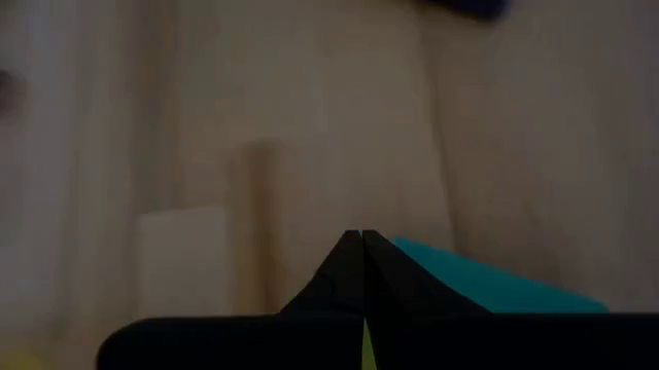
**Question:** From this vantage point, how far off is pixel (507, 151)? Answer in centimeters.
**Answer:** 13.6 centimeters

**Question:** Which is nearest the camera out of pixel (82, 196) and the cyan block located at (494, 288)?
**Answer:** The cyan block located at (494, 288)

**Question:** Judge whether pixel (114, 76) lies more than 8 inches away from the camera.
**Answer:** No

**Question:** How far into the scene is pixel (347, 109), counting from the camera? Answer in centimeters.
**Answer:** 14.6 centimeters

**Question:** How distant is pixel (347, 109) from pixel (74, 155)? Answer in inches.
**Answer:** 5.2 inches

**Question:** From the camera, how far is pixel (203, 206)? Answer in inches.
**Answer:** 5.7 inches

